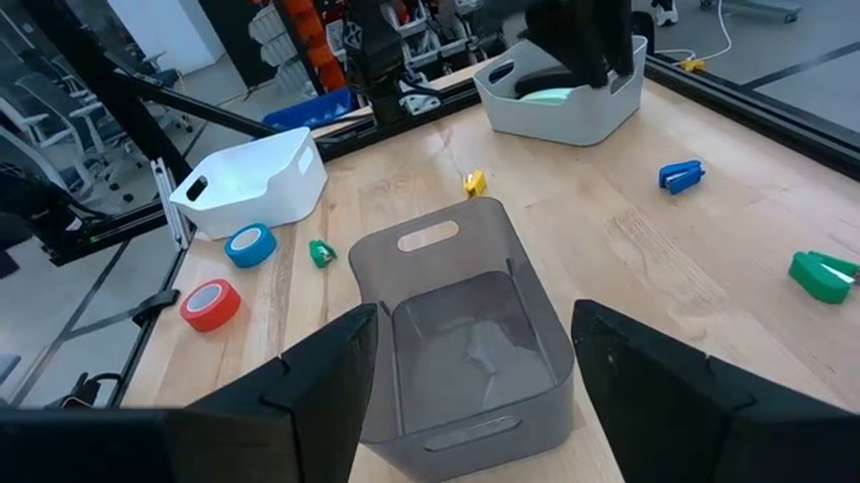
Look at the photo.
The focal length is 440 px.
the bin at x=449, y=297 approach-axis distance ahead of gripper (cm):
27.2
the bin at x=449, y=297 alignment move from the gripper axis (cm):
0.5 to the right, 13.6 down
